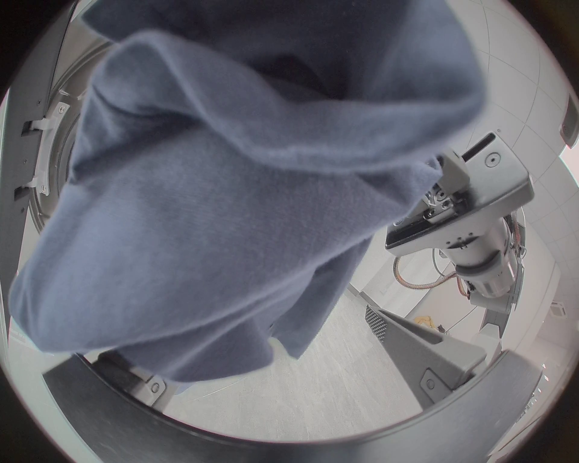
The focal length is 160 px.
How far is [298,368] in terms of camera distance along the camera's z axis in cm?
57.1

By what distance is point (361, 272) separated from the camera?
207.0 cm

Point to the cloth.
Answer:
(210, 211)

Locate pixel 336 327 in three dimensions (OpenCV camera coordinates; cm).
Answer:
(37.1, 76.1, 108.8)

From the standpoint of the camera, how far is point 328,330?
0.990m

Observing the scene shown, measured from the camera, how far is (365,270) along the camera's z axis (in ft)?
6.698

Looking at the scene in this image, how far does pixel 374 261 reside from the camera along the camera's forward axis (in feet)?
6.486

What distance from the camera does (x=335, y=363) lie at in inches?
28.05

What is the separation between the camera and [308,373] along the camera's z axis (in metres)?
0.567

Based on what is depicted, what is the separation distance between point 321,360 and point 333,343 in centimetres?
24.5

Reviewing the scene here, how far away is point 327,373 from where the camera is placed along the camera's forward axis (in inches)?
24.34

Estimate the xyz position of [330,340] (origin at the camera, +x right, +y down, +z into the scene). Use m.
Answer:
(0.281, 0.734, 0.898)
